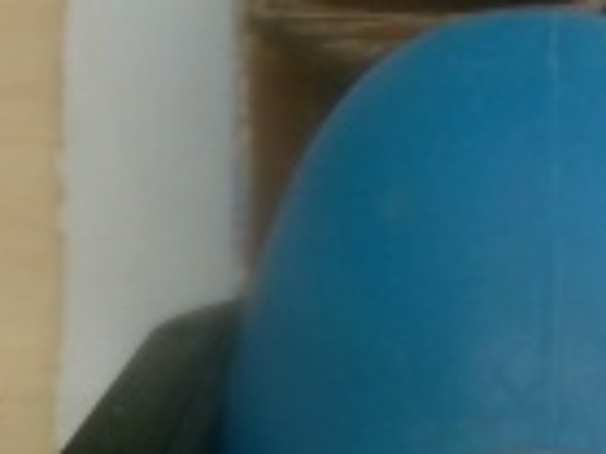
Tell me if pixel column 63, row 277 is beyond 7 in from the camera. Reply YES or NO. YES.
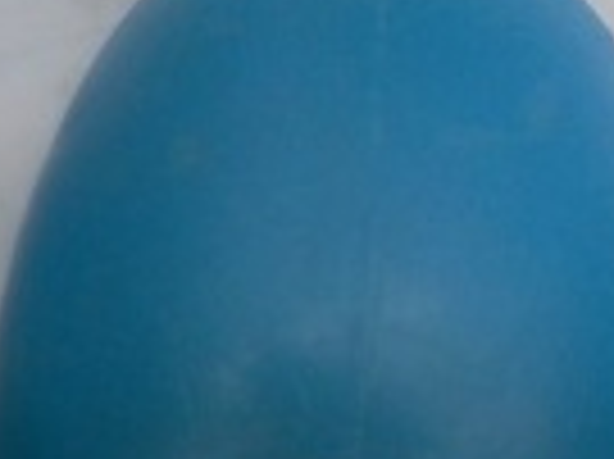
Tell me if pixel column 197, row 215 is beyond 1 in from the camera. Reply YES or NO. YES.
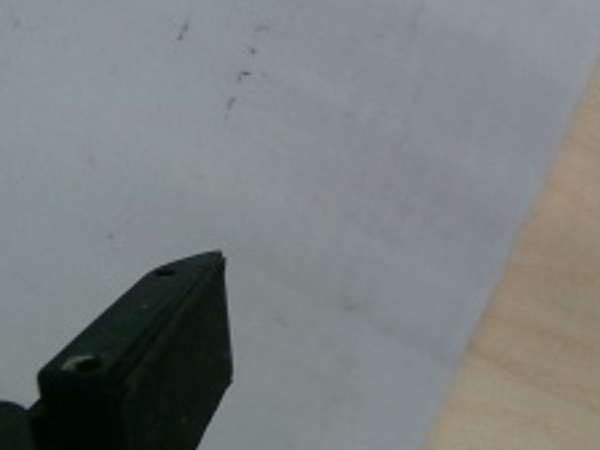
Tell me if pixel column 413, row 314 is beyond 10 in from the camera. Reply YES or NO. NO.
